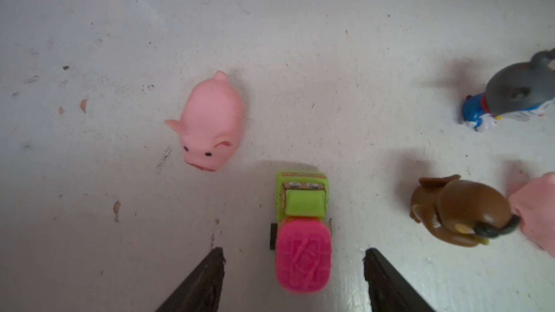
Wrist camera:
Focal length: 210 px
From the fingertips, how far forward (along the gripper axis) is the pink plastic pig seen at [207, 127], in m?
0.033 m more.
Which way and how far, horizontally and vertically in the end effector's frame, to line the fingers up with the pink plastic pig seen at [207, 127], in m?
The gripper should go 0.043 m to the left and 0.049 m up.
